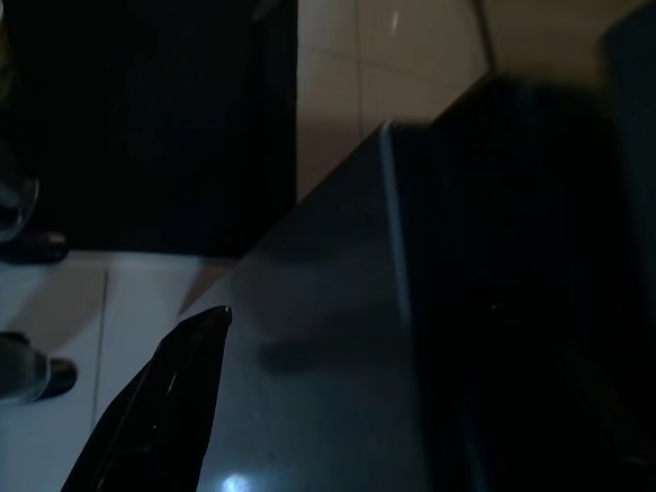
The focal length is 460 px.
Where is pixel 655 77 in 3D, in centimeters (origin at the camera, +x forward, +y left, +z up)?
(8.1, -5.9, 3.0)

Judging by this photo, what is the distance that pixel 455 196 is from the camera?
0.109 metres

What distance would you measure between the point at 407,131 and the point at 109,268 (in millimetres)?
846

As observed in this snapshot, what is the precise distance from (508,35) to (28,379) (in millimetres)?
640

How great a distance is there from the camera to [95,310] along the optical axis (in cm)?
82.5

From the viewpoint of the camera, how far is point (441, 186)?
0.111 meters

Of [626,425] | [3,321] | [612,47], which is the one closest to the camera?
[626,425]

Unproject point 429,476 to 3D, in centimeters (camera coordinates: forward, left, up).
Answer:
(9.3, -2.1, -4.7)

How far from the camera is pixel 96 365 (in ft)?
2.681

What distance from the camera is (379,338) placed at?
4.41 inches

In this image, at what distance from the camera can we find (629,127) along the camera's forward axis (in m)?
0.085

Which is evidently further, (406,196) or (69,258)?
(69,258)

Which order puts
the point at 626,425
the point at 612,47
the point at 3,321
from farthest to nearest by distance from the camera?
the point at 3,321 > the point at 612,47 > the point at 626,425

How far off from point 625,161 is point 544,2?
15.58 inches

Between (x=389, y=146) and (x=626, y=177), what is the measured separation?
5.2 cm

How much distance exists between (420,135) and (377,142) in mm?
11

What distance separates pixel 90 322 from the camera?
2.692 ft

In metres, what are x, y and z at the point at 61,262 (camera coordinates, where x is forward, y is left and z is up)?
(0.816, 0.486, -0.030)

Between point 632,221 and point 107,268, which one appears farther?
point 107,268

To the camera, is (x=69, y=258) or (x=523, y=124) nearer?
(x=523, y=124)

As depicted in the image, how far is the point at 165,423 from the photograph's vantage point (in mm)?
70

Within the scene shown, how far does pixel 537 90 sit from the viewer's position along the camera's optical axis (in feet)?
0.348
